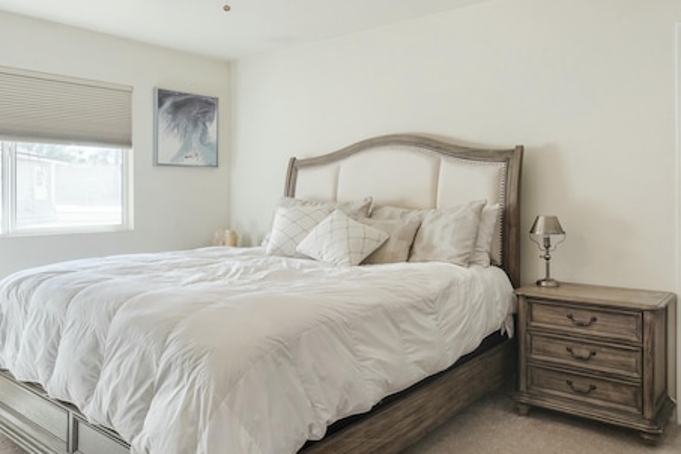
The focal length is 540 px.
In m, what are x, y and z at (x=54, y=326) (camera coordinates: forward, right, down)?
(2.13, -1.16, 0.40)

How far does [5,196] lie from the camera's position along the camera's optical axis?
150 inches

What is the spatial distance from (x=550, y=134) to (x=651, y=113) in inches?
21.1

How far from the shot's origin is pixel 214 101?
16.6 ft

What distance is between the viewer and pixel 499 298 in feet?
9.99

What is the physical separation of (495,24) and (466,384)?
230 centimetres

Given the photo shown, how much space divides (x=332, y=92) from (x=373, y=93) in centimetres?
41

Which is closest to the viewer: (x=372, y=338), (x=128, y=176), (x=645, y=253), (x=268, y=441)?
(x=268, y=441)

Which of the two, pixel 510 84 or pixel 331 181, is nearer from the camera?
pixel 510 84

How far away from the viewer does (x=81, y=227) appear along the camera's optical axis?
167 inches

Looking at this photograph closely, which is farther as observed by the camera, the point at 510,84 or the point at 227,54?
the point at 227,54

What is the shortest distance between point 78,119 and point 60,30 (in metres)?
0.65

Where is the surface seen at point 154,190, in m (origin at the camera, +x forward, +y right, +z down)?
(4.61, -1.62, -0.32)

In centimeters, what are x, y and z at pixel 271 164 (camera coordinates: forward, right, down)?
(491, -64, -57)

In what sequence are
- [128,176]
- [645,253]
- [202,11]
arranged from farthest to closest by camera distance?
[128,176]
[202,11]
[645,253]

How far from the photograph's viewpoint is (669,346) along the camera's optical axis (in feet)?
9.73

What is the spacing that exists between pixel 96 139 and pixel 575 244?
11.7 ft

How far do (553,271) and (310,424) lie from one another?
2.21m

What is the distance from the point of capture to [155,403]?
1.61m

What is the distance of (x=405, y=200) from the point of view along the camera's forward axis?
12.6 feet

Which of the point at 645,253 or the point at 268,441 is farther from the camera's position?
the point at 645,253

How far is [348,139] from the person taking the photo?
172 inches

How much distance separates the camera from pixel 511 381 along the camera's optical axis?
3.26 meters
